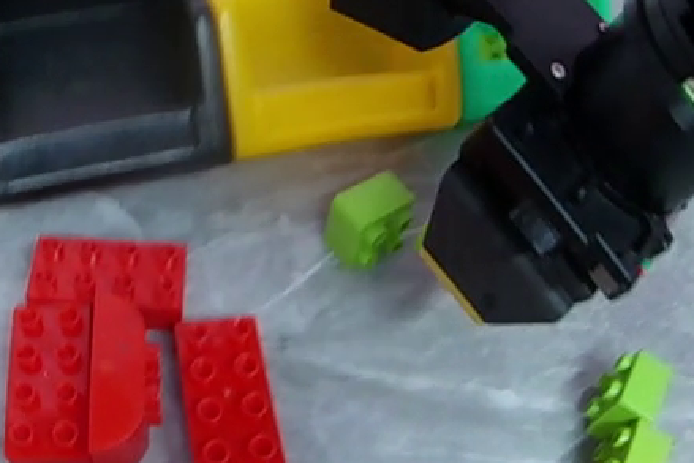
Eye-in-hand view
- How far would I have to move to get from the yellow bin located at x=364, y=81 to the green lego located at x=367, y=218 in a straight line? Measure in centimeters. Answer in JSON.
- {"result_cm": 7.3}
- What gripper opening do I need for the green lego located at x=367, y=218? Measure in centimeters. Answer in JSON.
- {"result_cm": 4.4}
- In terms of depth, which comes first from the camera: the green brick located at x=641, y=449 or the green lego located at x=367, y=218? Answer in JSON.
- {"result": "green brick"}
